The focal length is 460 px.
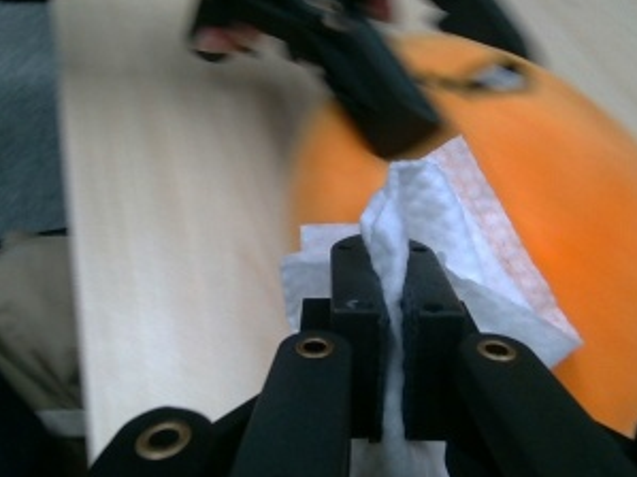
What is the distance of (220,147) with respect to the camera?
0.234 meters

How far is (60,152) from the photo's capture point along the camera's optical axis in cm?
108.8

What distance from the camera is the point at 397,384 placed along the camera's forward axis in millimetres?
80

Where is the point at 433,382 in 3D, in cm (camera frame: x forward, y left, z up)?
(7.3, -1.8, -2.3)

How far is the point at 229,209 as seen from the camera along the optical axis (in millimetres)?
215

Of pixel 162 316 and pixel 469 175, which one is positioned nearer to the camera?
pixel 469 175

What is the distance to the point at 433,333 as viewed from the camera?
7.1cm

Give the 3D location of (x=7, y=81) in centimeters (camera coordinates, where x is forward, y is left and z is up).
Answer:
(121.5, 80.7, 40.7)

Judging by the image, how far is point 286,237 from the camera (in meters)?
0.209

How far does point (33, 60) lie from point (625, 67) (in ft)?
4.648

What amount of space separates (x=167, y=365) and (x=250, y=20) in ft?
0.409

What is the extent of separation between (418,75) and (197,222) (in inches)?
4.65

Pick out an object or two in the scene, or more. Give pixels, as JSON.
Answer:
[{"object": "white wipe", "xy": [439, 233]}]

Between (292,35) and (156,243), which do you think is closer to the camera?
(292,35)

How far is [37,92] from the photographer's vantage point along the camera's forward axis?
1.193 meters

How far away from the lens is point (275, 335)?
7.25 inches

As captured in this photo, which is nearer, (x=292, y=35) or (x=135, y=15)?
(x=292, y=35)
